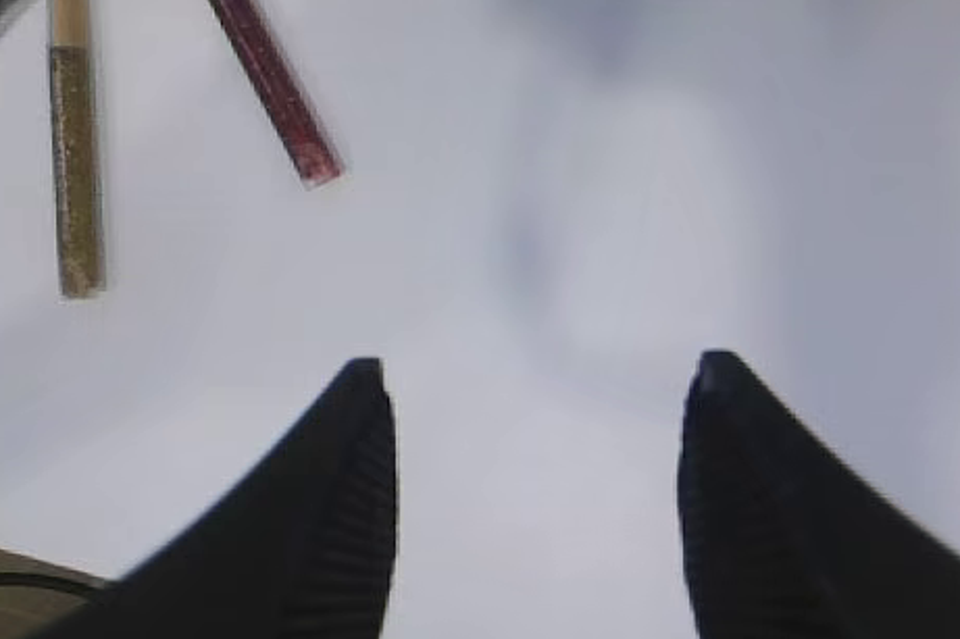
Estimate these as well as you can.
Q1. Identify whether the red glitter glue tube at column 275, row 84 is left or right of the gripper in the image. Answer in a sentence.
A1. Compared with the jaws, the red glitter glue tube at column 275, row 84 is off to the left.

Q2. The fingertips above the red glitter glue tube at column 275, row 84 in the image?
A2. No.

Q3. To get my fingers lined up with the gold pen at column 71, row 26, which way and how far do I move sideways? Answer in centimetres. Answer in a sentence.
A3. For the fingers to line up with the gold pen at column 71, row 26, the hand should shift 17.4 centimetres left.

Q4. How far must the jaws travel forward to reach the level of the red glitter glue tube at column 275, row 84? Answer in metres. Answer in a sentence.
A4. In the gripper's forward direction, the gap from the tips to the red glitter glue tube at column 275, row 84 measures 0.270 metres.

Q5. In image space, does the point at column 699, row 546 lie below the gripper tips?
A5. Yes.

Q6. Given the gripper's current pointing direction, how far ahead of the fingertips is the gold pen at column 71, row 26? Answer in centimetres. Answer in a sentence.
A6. Counting only the direction the gripper points, the gold pen at column 71, row 26 is ahead of the jaw tips by 29.4 centimetres.

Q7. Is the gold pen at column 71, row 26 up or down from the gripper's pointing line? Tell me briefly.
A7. Move the gripper down.

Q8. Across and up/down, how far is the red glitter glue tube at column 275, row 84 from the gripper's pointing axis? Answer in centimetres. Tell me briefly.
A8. Move 9.2 centimetres left and 5.8 centimetres down.

